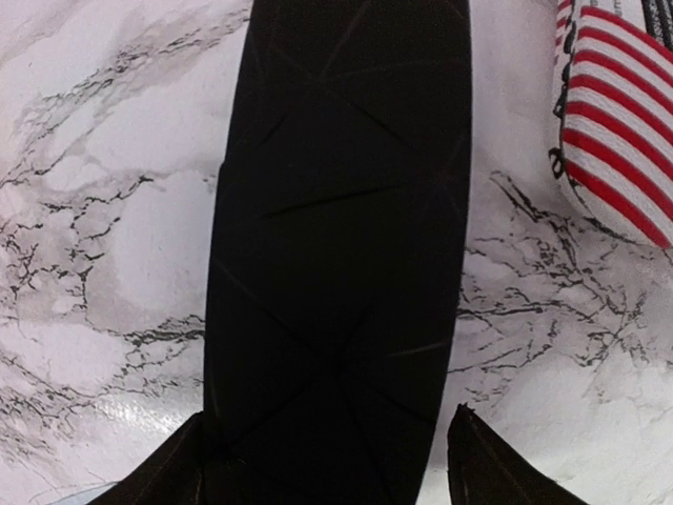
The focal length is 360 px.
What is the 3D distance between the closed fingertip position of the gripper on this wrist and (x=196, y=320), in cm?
5.2

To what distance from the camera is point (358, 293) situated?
77 millimetres

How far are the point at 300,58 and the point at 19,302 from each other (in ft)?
0.45

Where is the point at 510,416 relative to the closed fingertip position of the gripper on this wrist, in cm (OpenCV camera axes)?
(5.9, 0.3, 0.7)

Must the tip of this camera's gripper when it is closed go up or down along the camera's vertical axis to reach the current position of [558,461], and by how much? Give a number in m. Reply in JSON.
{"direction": "down", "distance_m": 0.026}

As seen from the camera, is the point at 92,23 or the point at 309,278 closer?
the point at 309,278

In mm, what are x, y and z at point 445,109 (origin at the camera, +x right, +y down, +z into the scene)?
(27, -32, 76)

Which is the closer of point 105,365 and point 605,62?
point 605,62

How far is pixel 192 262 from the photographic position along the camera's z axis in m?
0.10

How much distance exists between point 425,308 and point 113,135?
0.360ft

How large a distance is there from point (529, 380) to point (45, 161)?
18.6cm

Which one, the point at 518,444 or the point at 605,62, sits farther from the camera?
the point at 518,444

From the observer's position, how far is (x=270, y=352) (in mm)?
79

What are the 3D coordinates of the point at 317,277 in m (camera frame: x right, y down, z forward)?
(-0.002, 0.006, 0.078)

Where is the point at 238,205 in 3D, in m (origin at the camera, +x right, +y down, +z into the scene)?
(-0.020, -0.010, 0.081)

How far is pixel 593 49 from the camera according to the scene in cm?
6.8

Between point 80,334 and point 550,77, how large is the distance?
18.5 cm

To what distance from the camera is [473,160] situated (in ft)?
0.32

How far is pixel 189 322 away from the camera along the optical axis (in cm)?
10.3

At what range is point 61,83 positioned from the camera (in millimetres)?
104

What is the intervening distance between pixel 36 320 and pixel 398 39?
0.15 metres

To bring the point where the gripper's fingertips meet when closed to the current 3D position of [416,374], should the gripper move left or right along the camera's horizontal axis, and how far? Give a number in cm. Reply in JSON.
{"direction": "right", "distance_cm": 1.9}

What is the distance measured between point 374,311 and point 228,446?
50mm

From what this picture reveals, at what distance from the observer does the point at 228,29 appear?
0.331 feet

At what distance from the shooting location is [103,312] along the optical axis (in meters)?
0.10
